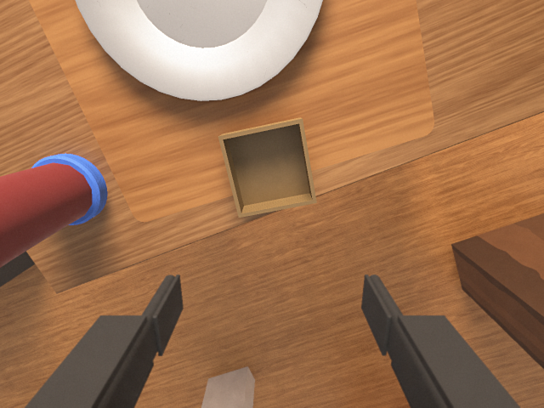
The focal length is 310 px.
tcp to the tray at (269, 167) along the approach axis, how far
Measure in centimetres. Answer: Approx. 26.6 cm.
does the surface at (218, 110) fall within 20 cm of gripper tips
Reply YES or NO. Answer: NO
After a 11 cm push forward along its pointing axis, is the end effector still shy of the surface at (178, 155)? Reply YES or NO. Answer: YES
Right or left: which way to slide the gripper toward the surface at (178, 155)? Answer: Left, that's it.
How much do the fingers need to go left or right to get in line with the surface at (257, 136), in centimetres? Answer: For the surface at (257, 136): 1.8 cm left.
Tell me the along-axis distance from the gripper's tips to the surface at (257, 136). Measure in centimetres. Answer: Roughly 26.6 cm ahead of the tips.
